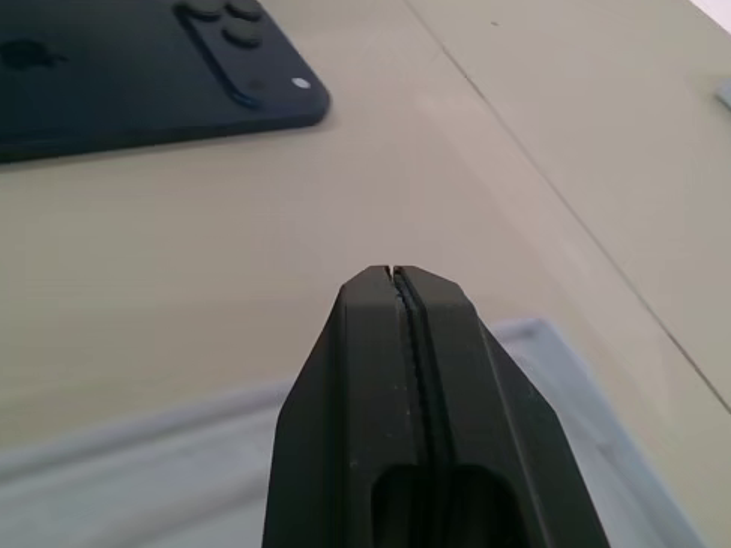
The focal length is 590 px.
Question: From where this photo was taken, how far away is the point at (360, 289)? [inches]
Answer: 3.4 inches

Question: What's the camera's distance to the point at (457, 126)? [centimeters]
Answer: 27.0 centimeters

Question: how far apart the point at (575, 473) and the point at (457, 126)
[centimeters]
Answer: 22.4 centimeters

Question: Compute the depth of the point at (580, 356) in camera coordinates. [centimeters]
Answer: 20.6 centimeters

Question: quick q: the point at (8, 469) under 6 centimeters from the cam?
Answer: No

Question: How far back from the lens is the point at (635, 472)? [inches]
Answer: 7.2 inches

